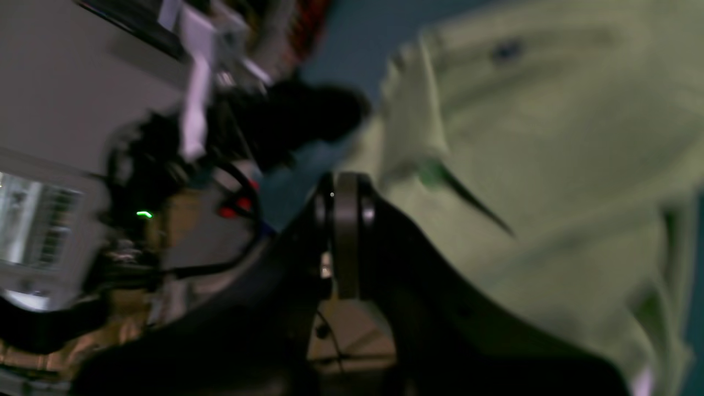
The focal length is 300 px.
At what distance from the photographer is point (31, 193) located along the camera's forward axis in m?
1.293

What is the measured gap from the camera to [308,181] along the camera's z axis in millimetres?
359

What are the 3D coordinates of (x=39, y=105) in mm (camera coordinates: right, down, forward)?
(-1256, -369, 1188)

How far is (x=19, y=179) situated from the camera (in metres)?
1.255

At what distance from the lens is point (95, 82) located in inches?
48.45

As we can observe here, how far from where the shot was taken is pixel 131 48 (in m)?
1.236

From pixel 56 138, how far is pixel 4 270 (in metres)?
0.693

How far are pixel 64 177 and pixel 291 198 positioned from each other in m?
1.509

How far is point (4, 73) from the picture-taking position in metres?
1.107

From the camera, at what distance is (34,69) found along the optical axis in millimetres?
1138

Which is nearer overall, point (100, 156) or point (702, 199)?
point (702, 199)

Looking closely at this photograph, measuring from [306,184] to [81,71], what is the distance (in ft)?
4.662

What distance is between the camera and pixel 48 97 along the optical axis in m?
1.189

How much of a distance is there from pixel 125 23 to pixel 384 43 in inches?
42.47

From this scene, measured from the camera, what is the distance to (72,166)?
1.310 metres

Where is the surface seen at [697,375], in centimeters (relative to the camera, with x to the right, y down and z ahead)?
(12.2, 6.3, 10.3)

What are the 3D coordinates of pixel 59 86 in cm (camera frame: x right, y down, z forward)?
(-117.5, -44.8, 118.8)

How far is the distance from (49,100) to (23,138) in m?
0.193

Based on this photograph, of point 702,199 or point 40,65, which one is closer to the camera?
point 702,199

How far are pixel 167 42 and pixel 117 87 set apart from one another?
448mm
